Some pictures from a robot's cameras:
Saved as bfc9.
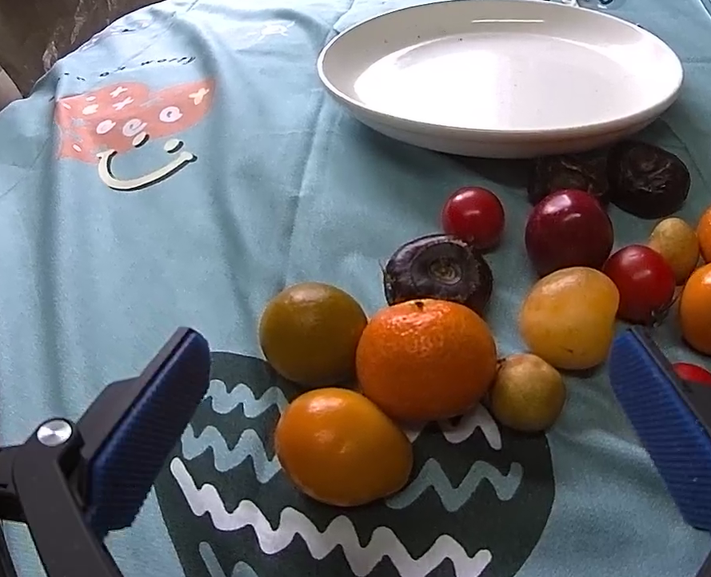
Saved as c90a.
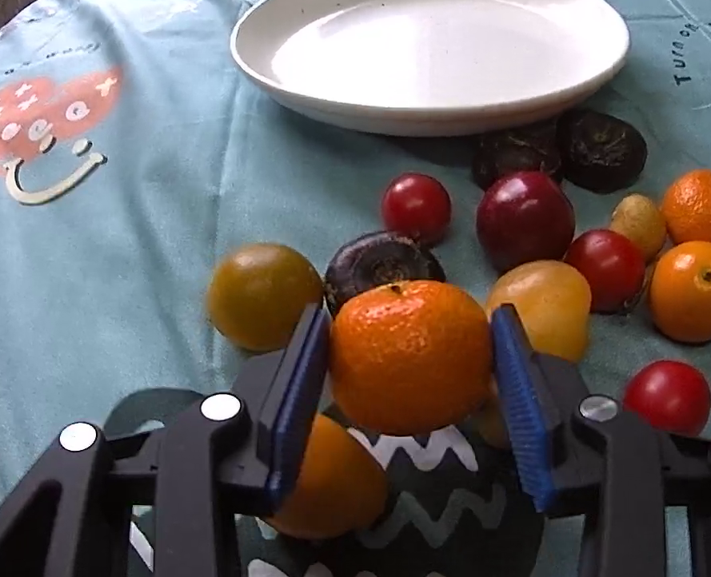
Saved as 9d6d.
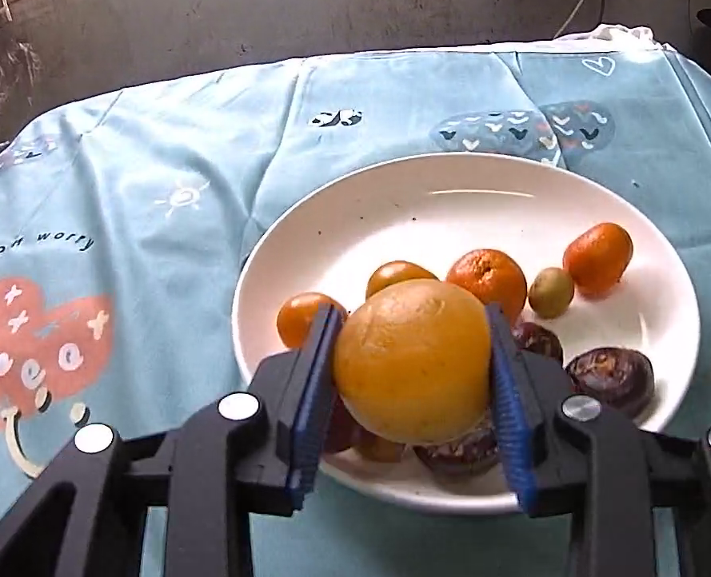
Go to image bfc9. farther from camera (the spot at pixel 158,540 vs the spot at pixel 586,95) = spot at pixel 586,95
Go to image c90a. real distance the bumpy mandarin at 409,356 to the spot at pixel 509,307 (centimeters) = 2.8
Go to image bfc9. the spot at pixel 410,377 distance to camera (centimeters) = 14.9
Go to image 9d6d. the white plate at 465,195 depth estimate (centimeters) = 33.5
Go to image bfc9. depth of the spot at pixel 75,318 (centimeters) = 21.0
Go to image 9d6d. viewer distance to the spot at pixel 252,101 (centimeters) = 50.0
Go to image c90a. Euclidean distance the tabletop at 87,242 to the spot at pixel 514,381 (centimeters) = 20.7
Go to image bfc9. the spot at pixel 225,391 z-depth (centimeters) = 18.7
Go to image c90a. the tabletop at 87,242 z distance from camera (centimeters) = 21.6
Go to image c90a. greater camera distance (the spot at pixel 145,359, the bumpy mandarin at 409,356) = spot at pixel 145,359
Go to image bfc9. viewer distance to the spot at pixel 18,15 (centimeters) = 96.5
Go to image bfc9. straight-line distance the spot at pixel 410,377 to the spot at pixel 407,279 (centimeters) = 5.4
